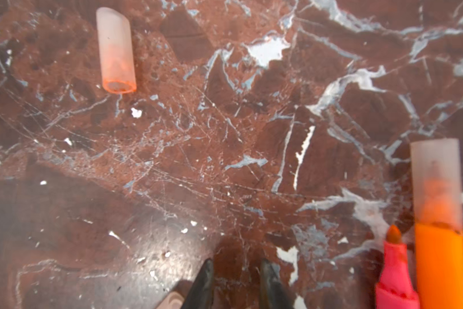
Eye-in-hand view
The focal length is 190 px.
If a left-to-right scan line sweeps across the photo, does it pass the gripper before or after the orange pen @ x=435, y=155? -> before
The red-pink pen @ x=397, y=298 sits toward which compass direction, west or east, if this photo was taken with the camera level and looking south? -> west
